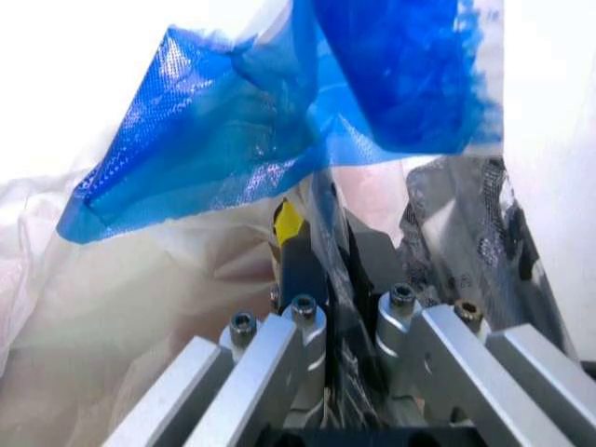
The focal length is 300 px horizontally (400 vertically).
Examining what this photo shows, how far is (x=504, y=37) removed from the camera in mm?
327

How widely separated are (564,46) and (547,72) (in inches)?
0.85

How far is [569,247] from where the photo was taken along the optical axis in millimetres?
382

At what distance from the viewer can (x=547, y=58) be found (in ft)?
1.063

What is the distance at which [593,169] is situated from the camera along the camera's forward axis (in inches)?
13.67

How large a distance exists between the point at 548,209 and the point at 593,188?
45 mm

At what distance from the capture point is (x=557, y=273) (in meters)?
0.397

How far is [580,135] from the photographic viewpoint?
339mm

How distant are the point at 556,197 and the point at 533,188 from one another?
0.028m

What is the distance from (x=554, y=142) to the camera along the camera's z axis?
34.8 cm

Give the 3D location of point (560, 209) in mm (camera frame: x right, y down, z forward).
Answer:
(330, -14, 370)

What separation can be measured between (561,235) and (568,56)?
163 mm

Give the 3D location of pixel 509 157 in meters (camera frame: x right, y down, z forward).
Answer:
(0.263, -0.062, 0.364)

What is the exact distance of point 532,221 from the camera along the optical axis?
1.256ft

